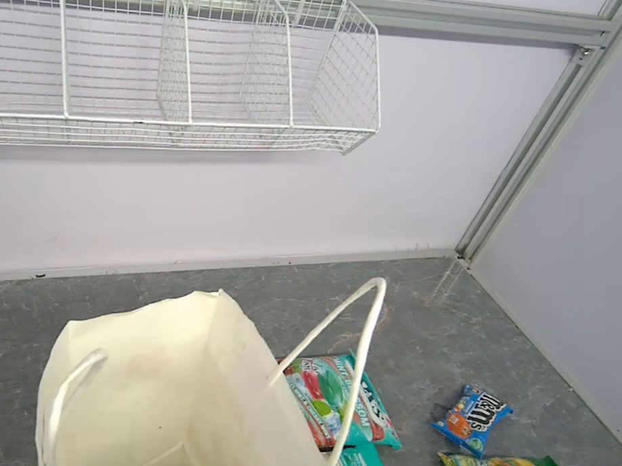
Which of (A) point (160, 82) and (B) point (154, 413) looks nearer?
(B) point (154, 413)

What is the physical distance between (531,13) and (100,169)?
0.63m

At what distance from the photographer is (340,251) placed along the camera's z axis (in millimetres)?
907

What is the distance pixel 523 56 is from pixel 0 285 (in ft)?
2.78

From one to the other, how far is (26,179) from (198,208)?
25.5 centimetres

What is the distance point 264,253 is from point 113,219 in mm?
278

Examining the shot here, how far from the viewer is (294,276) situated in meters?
0.79

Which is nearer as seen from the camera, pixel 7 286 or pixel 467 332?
pixel 7 286

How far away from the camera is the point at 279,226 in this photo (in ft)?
2.62

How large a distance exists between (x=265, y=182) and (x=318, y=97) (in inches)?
5.70

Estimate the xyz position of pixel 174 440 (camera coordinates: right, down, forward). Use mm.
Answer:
(-135, 194, 422)

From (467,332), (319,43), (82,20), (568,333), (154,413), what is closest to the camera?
(154,413)

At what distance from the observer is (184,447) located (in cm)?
43.2

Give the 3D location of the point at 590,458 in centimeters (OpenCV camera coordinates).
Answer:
(35.6, 28.4, 68.7)

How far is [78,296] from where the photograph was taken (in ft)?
1.99

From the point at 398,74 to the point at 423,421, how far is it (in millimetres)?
457

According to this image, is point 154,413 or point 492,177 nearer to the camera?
point 154,413

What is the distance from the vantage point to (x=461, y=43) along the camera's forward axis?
2.432 feet

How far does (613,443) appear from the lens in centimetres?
72.5

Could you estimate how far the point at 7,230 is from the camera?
578 millimetres

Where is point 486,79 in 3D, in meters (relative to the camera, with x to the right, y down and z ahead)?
(0.253, -0.217, 0.801)

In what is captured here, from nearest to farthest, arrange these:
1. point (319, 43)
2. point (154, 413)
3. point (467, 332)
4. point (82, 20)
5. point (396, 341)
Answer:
point (154, 413)
point (82, 20)
point (319, 43)
point (396, 341)
point (467, 332)

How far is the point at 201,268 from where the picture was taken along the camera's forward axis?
73.2cm
